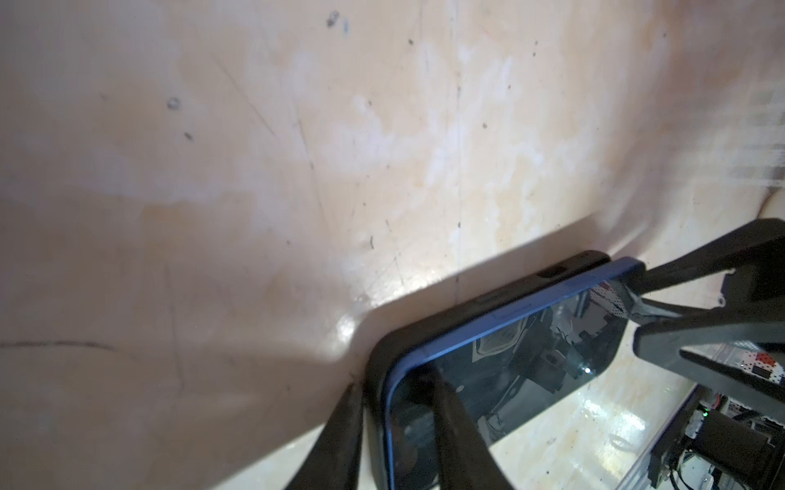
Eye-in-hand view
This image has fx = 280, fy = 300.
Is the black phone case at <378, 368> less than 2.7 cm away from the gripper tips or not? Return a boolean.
true
